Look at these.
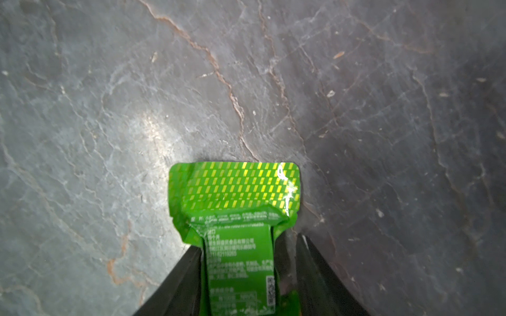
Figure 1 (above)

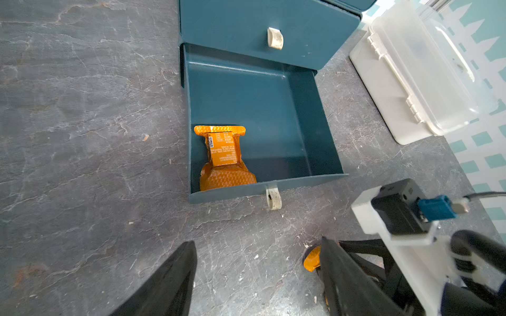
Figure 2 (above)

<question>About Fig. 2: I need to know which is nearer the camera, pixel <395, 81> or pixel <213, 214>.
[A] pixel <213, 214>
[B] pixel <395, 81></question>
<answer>A</answer>
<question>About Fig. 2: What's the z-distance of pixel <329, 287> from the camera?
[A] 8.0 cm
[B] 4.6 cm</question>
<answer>A</answer>
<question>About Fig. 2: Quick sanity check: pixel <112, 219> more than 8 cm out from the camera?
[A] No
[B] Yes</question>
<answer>B</answer>
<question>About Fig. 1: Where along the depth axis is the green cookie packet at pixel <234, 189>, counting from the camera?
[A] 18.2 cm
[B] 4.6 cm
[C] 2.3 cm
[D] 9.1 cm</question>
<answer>D</answer>
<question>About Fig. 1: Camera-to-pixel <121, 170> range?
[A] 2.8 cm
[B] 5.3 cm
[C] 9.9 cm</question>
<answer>C</answer>
